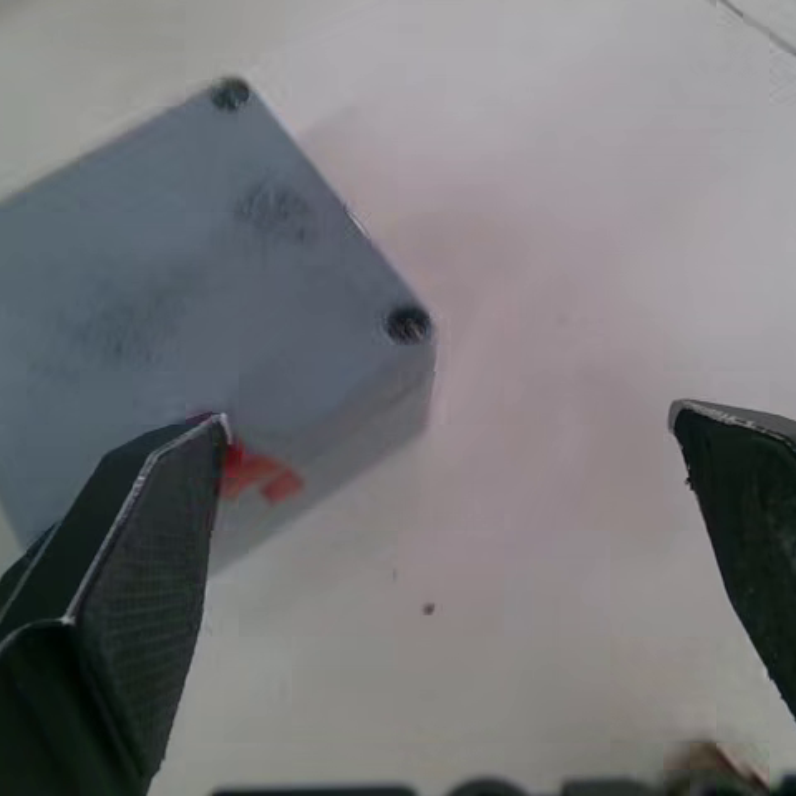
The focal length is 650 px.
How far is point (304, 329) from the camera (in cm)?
11.5
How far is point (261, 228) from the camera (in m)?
0.123
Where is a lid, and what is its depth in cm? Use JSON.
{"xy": [150, 342], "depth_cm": 11.4}
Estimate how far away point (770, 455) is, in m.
0.075
